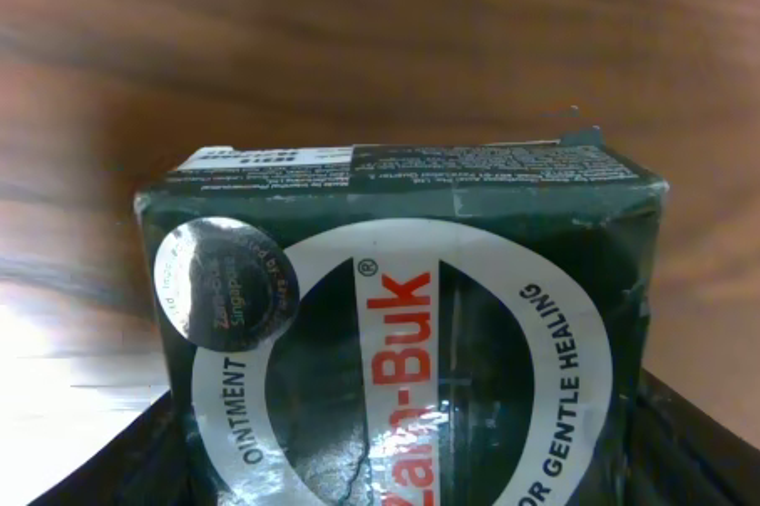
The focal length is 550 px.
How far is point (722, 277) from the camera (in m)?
0.18
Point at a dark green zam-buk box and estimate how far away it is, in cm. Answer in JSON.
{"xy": [400, 285], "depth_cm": 6.5}
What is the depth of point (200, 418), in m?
0.07
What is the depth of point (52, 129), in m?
0.10
